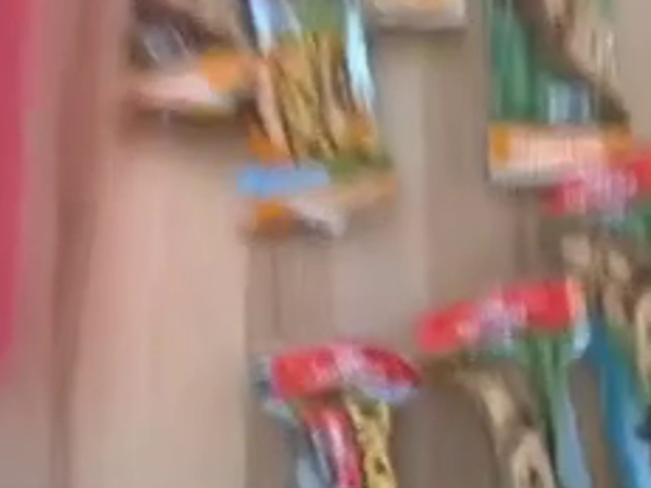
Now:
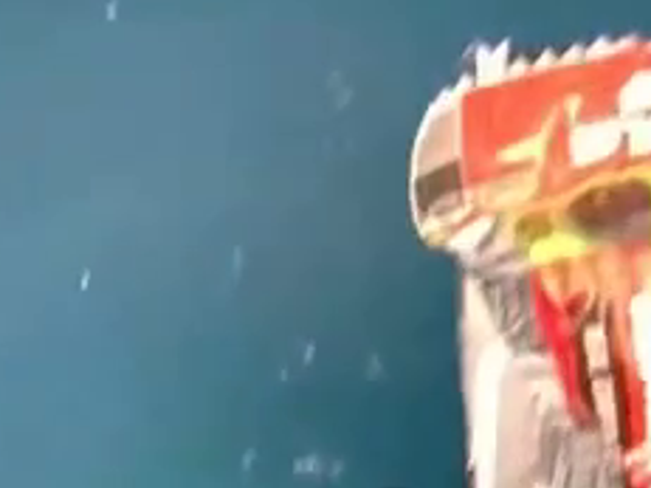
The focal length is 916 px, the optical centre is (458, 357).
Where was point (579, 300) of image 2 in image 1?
moved
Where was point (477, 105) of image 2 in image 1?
moved
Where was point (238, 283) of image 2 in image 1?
out of view
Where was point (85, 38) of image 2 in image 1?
out of view
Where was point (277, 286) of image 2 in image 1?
out of view
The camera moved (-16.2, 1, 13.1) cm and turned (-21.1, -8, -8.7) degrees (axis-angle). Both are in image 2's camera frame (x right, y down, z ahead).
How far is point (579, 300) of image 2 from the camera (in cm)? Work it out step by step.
Same point in image 1: it moved, so can't triangulate
Depth by eye ≈ 8.1 cm
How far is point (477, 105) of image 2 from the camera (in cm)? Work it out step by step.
Same point in image 1: it moved, so can't triangulate
Depth by eye ≈ 8.3 cm
